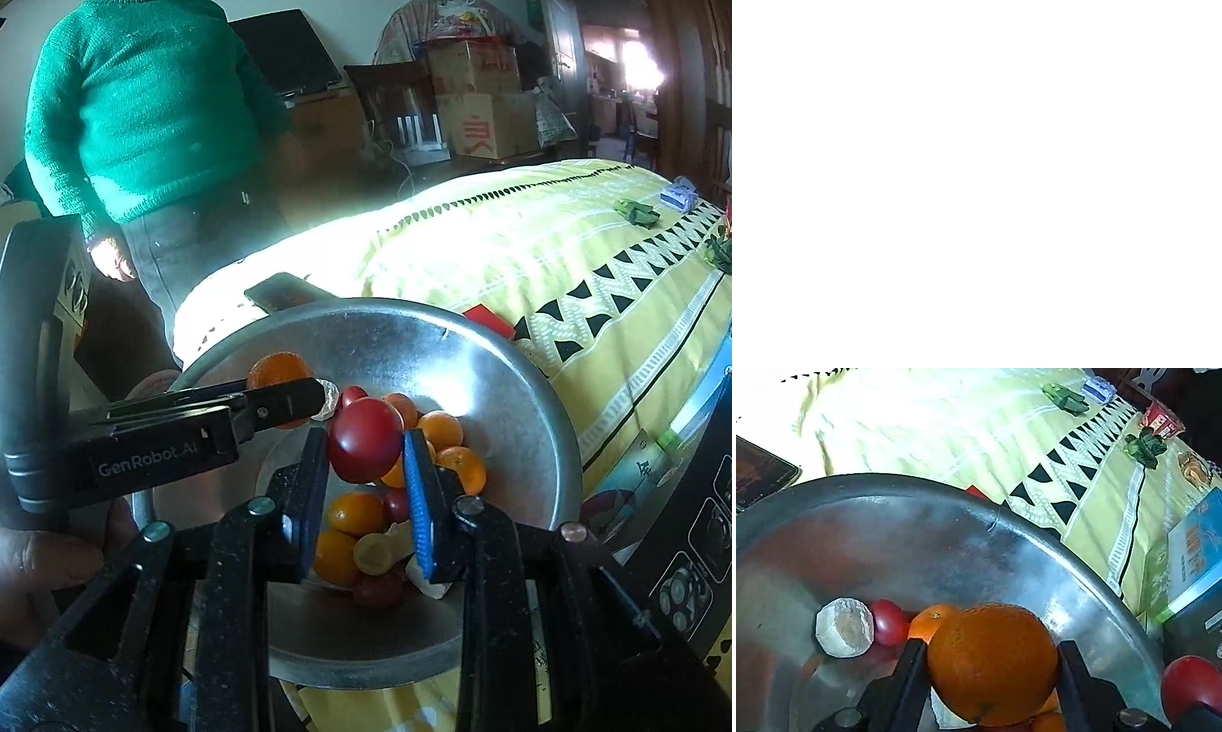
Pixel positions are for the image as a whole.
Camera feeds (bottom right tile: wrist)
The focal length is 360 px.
The round orange mandarin at column 994, row 664 — how wide is it in reality in inches? Answer: 1.5 in
Could you estimate how far the round orange mandarin at column 994, row 664 is from the camera in inches? Answer: 3.8 in
